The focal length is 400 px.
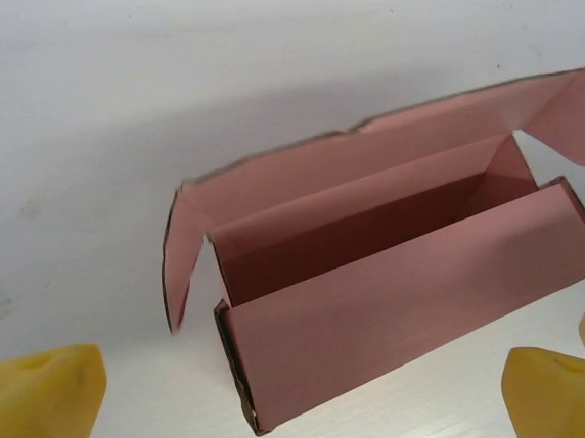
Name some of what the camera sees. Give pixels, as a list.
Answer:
- box (412, 293)

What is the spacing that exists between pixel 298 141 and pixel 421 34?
14.1 cm

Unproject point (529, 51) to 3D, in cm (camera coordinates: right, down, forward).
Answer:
(19.2, -13.6, 32.0)

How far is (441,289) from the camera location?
12.8 cm

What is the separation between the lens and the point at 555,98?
140mm

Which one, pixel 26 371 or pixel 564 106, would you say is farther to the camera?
pixel 564 106

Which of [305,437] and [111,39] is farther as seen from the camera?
[111,39]

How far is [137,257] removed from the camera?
0.22 metres

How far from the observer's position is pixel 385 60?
11.53 inches

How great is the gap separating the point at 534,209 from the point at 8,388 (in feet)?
0.51

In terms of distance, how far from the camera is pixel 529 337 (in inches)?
9.67

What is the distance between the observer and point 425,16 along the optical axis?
0.31m

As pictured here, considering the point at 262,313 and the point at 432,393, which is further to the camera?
the point at 432,393

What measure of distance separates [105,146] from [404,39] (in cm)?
22.7

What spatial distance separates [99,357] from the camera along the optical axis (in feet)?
0.31

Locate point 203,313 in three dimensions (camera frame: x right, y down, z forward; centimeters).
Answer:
(-4.9, 5.2, 22.0)

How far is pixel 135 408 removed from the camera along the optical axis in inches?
7.91

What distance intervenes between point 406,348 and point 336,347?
2.2 centimetres
